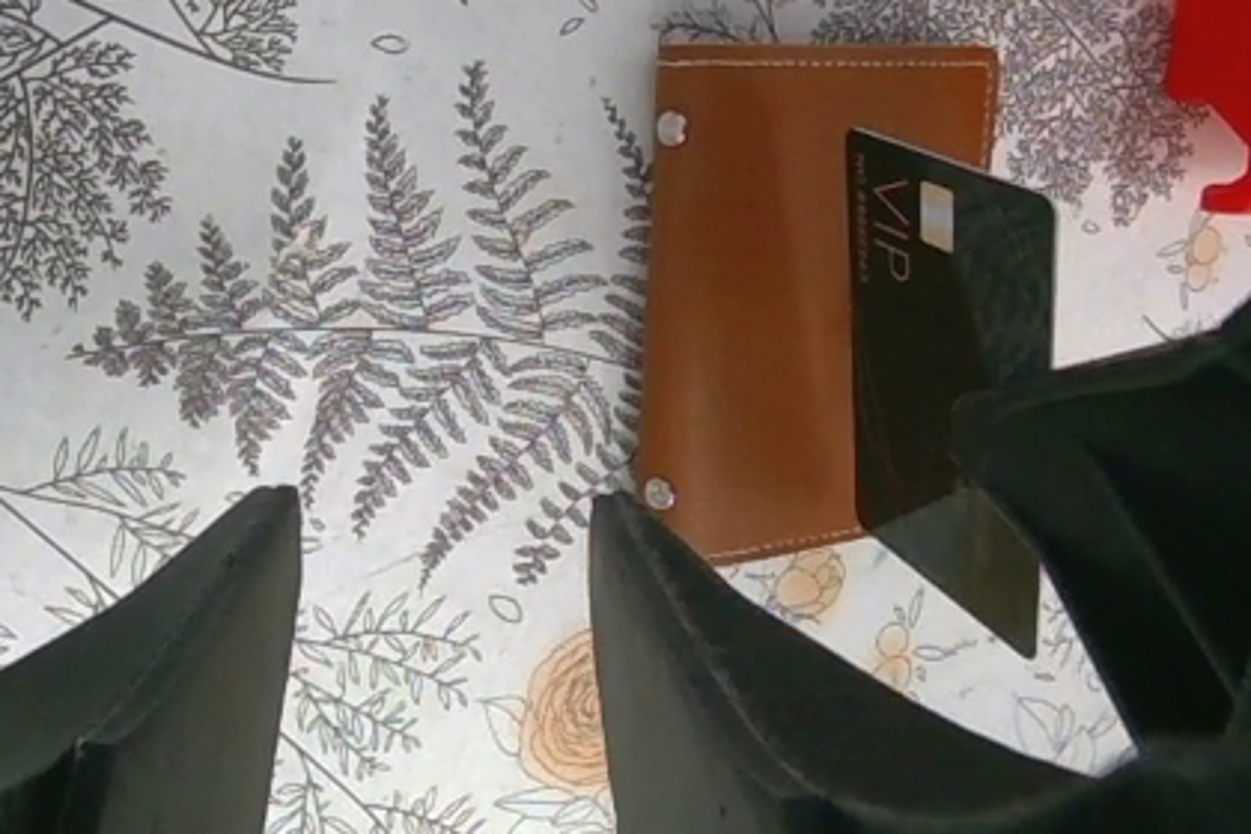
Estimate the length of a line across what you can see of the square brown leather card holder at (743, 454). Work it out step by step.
Physical span ≈ 10.3 cm
Edge pixels: (803, 547), (828, 48)
Span in the image = √((828 − 803)² + (547 − 48)²) = 500 px
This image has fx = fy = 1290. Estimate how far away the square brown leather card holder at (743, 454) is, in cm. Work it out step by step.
Depth = focal length × physical span ÷ span in the image = 1290 × 10.3 ÷ 500 = 26.6 cm
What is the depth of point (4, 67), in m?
0.208
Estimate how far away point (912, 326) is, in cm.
22.8
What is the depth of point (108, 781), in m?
0.070
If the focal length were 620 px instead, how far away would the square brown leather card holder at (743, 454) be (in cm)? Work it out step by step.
Depth = focal length × physical span ÷ span in the image = 620 × 10.3 ÷ 500 = 12.8 cm
